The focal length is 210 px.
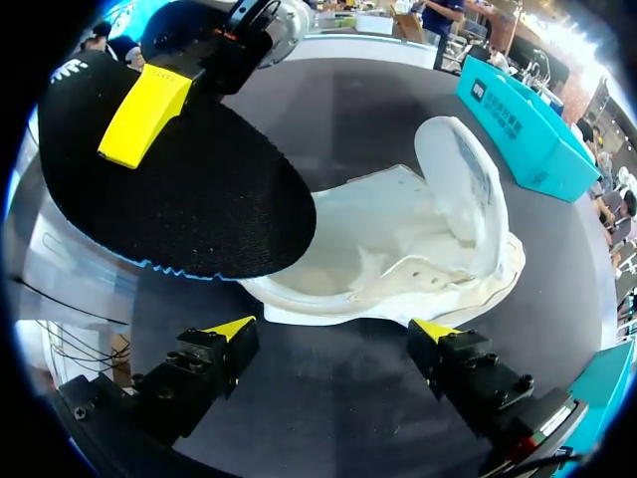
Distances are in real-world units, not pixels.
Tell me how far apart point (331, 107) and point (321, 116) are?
41mm

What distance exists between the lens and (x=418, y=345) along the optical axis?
90 mm

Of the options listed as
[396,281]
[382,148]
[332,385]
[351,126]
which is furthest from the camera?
[351,126]

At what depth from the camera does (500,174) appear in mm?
277

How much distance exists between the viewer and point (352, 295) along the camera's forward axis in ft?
0.37

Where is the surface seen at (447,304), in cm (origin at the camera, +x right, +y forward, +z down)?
(9.2, 14.6, 4.8)

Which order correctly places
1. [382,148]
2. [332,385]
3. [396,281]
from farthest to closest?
1. [382,148]
2. [332,385]
3. [396,281]

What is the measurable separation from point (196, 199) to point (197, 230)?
12 millimetres

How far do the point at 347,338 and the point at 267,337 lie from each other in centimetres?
8.0

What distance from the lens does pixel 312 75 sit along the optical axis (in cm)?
43.1

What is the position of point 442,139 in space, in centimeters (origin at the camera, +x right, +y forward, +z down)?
(5.5, 8.4, -5.2)

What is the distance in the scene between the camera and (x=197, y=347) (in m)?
0.06

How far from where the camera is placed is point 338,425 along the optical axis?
0.15m

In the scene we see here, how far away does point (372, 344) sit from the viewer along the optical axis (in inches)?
7.25

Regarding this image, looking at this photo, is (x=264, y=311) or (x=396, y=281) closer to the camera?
(x=396, y=281)

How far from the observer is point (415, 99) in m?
0.37

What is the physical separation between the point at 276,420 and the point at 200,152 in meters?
0.23

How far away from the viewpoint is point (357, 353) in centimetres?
18.1

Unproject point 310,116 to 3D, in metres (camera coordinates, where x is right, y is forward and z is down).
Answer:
(-0.042, 0.332, -0.238)

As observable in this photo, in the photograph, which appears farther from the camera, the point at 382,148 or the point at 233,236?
the point at 382,148

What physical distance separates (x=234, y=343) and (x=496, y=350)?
10.53 inches

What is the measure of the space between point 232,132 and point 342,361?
0.20 metres

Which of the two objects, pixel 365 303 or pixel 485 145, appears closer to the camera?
pixel 365 303
